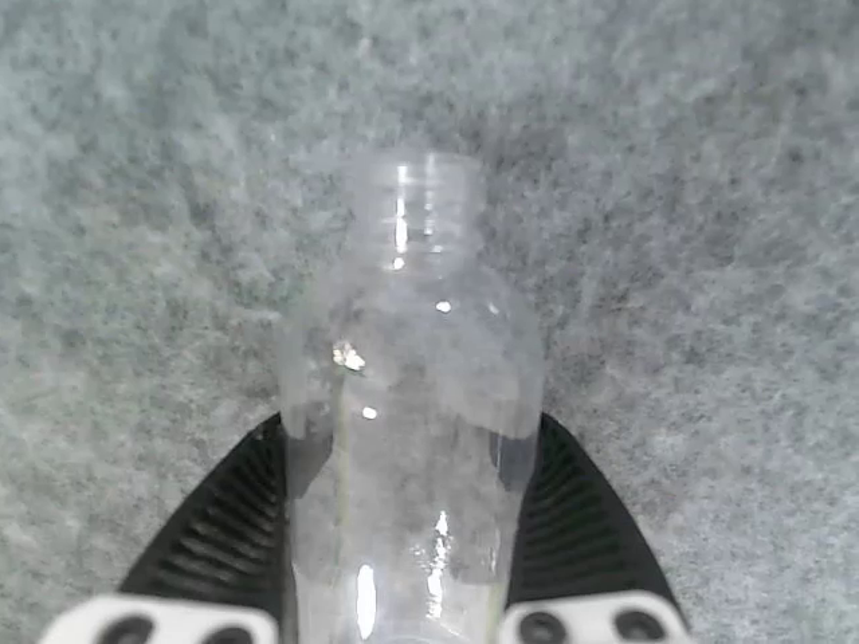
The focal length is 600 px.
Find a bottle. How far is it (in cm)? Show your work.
Pixel: (410, 356)
Endpoints: (281, 397), (540, 397)
Apparent size = 540 - 281 = 259 px
Actual size ≈ 5.1 cm
Depth = focal length × actual size / apparent size = 600 × 5.1 / 259 = 11.8 cm
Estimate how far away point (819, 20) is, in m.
0.103
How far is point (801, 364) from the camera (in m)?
0.127
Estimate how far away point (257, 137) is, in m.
0.108
